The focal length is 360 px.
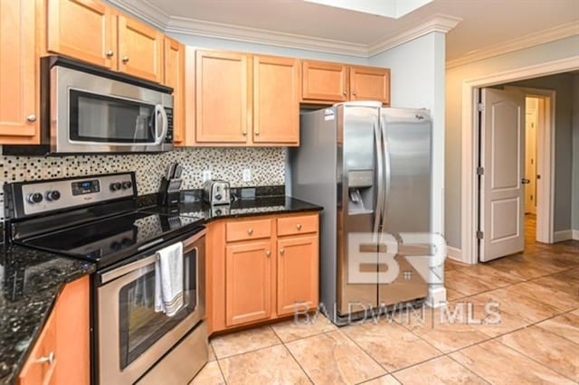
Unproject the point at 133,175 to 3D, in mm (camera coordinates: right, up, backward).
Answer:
(-1085, 116, -2514)

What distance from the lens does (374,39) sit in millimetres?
3262

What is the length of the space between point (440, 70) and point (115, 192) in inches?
103

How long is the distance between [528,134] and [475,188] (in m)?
4.20

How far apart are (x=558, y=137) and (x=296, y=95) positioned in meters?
4.30

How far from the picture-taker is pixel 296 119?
2945mm

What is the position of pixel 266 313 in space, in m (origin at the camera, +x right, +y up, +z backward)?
(-0.17, -0.87, -2.60)

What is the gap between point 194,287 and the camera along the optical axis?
214cm

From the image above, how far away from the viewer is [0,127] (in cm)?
142

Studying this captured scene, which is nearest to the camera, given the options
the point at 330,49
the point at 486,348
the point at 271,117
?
the point at 486,348

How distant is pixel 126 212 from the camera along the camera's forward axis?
2383mm

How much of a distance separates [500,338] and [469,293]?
2.77ft

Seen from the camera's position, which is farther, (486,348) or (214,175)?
(214,175)

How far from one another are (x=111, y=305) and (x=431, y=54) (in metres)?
2.84

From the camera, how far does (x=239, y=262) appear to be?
2494mm

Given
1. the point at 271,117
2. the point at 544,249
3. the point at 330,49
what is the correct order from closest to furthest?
1. the point at 271,117
2. the point at 330,49
3. the point at 544,249

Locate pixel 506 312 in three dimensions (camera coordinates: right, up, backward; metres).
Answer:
(1.75, -0.97, -2.93)

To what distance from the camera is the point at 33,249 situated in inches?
62.1

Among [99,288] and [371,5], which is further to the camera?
[371,5]

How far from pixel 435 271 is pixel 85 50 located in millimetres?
2908

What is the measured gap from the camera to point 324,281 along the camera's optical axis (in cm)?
286

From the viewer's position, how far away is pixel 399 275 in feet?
9.33

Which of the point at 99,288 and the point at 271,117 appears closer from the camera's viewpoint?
the point at 99,288
